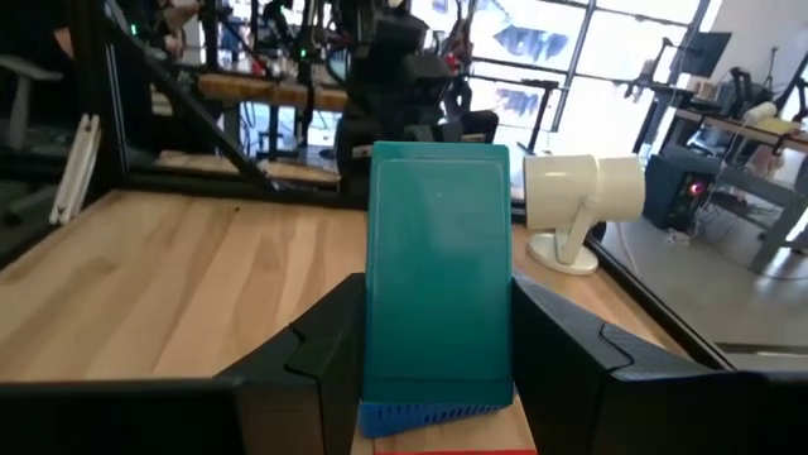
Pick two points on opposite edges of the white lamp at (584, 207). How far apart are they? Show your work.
True size ≈ 16.6 cm
Edge pixels: (584, 156), (584, 274)
Apparent size = 274 − 156 = 118 px
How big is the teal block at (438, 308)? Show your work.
True size ≈ 6.1 cm
Edge pixels: (438, 144), (438, 402)
Apparent size = 402 − 144 = 258 px
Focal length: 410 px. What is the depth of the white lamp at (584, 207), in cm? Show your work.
Distance from the camera = focal length × true size / apparent size = 410 × 16.6 / 118 = 57.7 cm
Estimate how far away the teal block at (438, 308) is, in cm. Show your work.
Distance from the camera = focal length × true size / apparent size = 410 × 6.1 / 258 = 9.7 cm
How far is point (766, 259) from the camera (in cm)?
274.7
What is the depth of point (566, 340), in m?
0.070
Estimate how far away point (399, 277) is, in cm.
9.8
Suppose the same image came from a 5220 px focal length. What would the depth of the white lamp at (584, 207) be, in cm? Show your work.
Distance from the camera = focal length × true size / apparent size = 5220 × 16.6 / 118 = 734.3 cm
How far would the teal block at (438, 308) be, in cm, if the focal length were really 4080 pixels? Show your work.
Distance from the camera = focal length × true size / apparent size = 4080 × 6.1 / 258 = 96.5 cm
